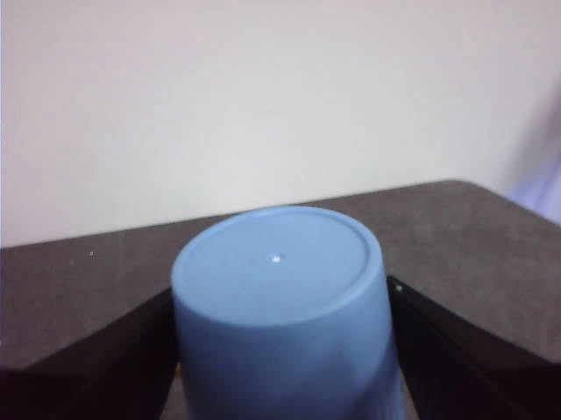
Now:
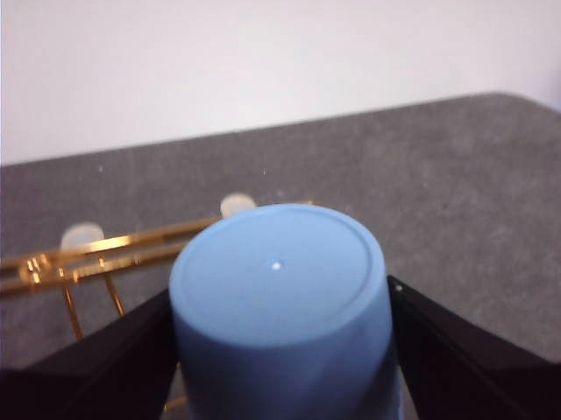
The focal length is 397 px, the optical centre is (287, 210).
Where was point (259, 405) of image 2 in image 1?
moved
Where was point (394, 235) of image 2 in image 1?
hidden
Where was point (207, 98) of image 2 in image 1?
[195, 188]
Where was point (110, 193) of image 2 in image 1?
[101, 278]
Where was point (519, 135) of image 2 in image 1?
[473, 221]
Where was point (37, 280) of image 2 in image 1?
hidden
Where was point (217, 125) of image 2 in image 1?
[203, 211]
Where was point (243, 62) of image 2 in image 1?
[228, 158]
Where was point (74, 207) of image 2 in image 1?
[65, 293]
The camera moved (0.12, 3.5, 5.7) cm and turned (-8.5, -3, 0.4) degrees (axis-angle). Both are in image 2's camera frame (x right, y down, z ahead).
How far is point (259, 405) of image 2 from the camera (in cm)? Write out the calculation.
In image 1: it moved, so can't triangulate
Depth by eye ~ 9.0 cm
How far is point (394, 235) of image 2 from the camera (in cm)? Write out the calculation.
In image 1: hidden, so can't triangulate
Depth by eye ~ 45.1 cm
